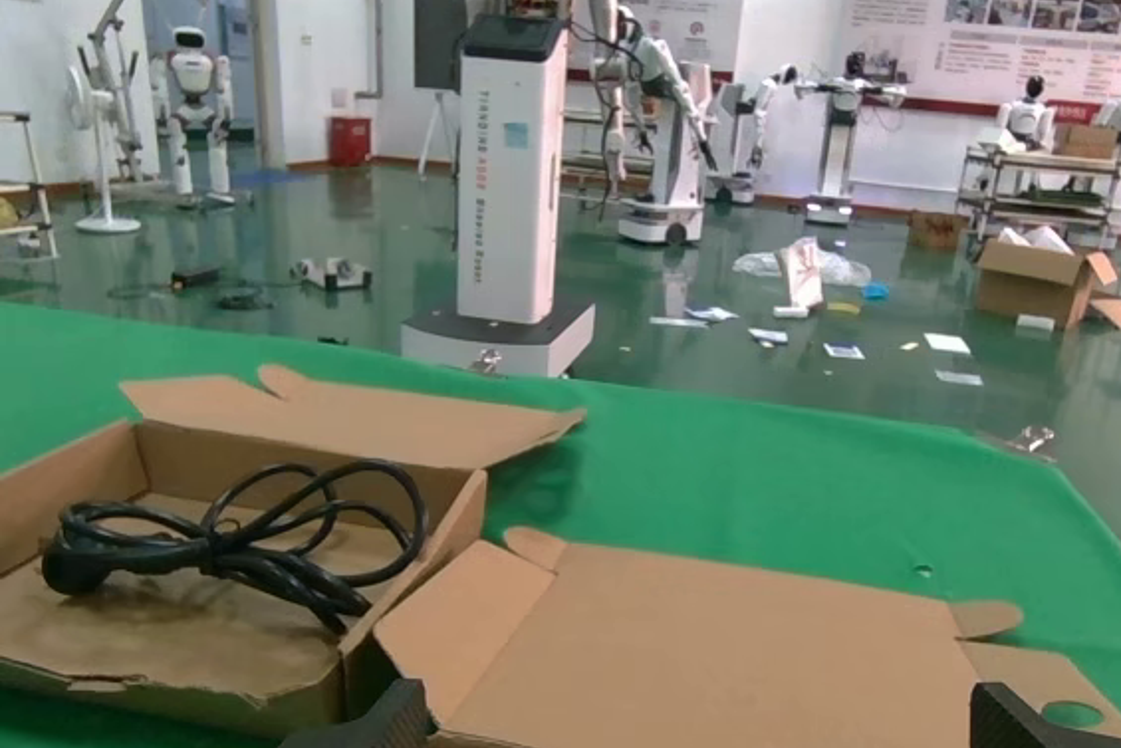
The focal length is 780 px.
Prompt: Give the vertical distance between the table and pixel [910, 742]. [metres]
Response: Its height is 0.038 m.

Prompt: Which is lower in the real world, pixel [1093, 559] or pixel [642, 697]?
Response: Pixel [1093, 559] is lower.

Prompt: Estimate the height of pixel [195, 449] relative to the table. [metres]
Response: Its height is 0.036 m.

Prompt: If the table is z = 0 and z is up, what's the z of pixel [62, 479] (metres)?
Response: Its height is 0.038 m.

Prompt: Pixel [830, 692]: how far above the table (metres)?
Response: It's 0.032 m up.

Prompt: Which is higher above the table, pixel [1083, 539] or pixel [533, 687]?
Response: Pixel [533, 687] is higher.

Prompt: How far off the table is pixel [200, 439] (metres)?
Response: It's 0.043 m up.

